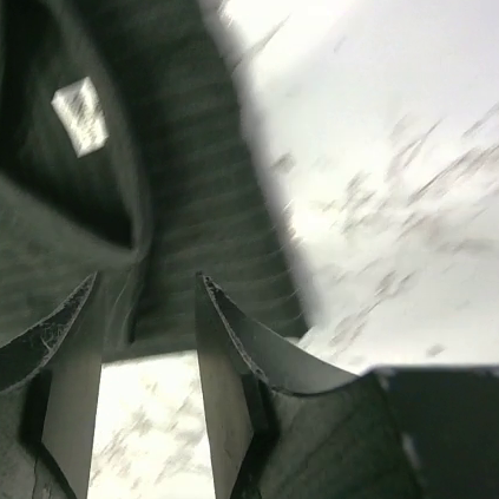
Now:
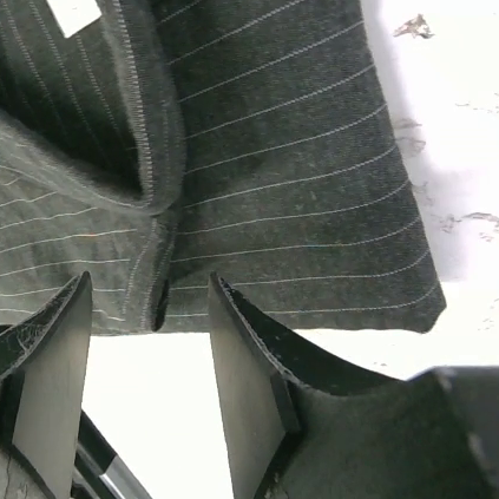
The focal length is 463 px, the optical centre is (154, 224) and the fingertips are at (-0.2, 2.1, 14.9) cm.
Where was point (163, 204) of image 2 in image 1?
[141, 257]
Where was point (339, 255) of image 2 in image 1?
[248, 289]
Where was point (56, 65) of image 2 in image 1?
[68, 171]
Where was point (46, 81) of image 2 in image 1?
[61, 178]
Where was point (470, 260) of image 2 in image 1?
[323, 295]
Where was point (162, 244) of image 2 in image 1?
[137, 284]
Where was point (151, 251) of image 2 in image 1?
[130, 288]
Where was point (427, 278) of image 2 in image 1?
[300, 304]
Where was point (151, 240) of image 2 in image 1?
[131, 280]
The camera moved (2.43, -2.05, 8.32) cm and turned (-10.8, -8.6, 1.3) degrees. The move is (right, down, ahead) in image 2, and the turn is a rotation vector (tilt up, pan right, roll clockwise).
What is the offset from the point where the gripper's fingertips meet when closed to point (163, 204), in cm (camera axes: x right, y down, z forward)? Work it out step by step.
Same point in image 1: (141, 257)
Lens distortion: small
With the camera's turn undone = (141, 257) rotated by (10.8, 8.6, -1.3) degrees = (211, 169)
Disparity in x = 211 - 163 = 48 px
Pixels from centre = 211 - 154 = 57 px
Depth = (focal length · move right - pixels from centre · move ahead) / disparity = (463 · 2.43 - 57 · 8.32) / 48 = (1125.09 - 474.24) / 48 = 650.85 / 48 = 13.6 cm
Right of the camera = (x - centre x) · depth / focal length = (163 - 154) · 13.6 / 463 = 0.3 cm
Down from the camera = (y - centre y) · depth / focal length = (204 - 224) · 13.6 / 463 = -0.6 cm
Offset = (right, down, depth) - fingertips = (0.3, -0.6, 13.6) - (-0.2, 2.1, 14.9) = (0.5, -2.7, -1.3) cm
Is that point where the fingertips would close? no
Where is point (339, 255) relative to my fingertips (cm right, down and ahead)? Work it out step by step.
Same point in image 1: (248, 289)
Lens distortion: small
With the camera's turn undone = (248, 289) rotated by (10.8, 8.6, -1.3) degrees = (323, 199)
Disparity in y = 199 - 255 = -56 px
Pixels from centre = 199 - 224 = -25 px
Depth = (focal length · move down - pixels from centre · move ahead) / disparity = (463 · (-2.05) - (-25) · 8.32) / (-56) = (-949.15 - (-208)) / (-56) = -741.15 / (-56) = 13.2 cm
Right of the camera = (x - centre x) · depth / focal length = (339 - 154) · 13.2 / 463 = 5.3 cm
Down from the camera = (y - centre y) · depth / focal length = (255 - 224) · 13.2 / 463 = 0.9 cm
Offset = (right, down, depth) - fingertips = (5.3, 0.9, 13.2) - (-0.2, 2.1, 14.9) = (5.5, -1.2, -1.7) cm
Is that point where the fingertips would close? no
